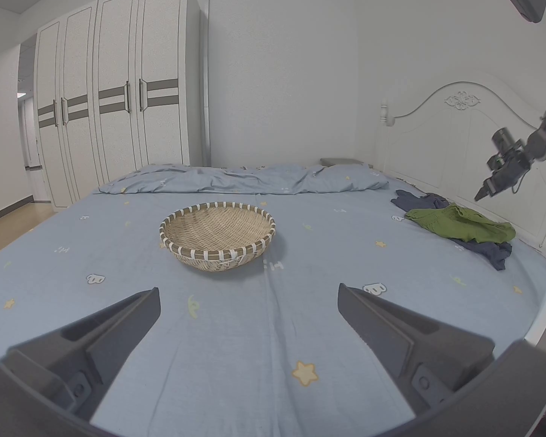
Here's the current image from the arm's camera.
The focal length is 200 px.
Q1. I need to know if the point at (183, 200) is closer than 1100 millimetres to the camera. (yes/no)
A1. Yes.

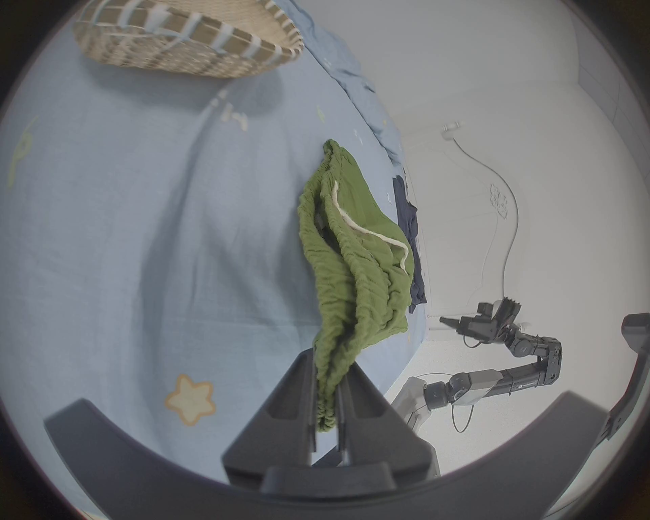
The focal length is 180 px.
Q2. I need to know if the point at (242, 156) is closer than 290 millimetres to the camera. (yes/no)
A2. Yes.

